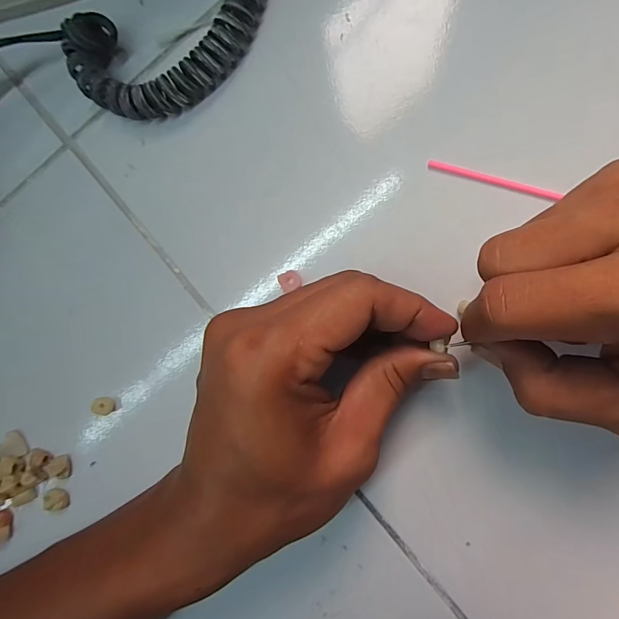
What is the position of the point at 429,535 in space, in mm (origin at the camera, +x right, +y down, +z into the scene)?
(66, 121, 209)

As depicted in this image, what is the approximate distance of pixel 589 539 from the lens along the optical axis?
0.672 ft

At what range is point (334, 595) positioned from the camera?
0.710ft

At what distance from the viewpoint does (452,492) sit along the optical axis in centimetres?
20.8

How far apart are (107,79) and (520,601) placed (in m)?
0.344

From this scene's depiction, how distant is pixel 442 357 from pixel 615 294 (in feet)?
0.251

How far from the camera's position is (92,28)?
20.6 centimetres

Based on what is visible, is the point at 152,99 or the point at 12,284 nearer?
the point at 152,99

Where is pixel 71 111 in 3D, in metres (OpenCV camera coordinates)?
(-0.124, -0.105, 0.230)

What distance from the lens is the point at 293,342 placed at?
13.9 cm

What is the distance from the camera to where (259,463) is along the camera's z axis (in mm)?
143

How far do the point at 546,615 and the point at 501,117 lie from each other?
39.3cm

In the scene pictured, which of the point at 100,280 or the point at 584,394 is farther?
the point at 100,280

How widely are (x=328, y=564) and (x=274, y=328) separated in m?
0.151

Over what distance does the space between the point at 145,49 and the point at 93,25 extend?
0.024 metres

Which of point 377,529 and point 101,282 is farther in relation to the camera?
point 101,282

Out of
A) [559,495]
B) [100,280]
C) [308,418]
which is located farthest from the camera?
[100,280]

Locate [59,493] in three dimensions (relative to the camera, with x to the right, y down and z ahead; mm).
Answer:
(-131, 99, 233)

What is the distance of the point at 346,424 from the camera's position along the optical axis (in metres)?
0.160

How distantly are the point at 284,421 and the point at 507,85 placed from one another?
0.380 meters

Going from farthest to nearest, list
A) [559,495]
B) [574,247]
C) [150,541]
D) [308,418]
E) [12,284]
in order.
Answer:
[12,284]
[559,495]
[150,541]
[308,418]
[574,247]

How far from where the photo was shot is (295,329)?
0.464 ft

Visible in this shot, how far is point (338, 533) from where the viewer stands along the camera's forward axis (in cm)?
21.6
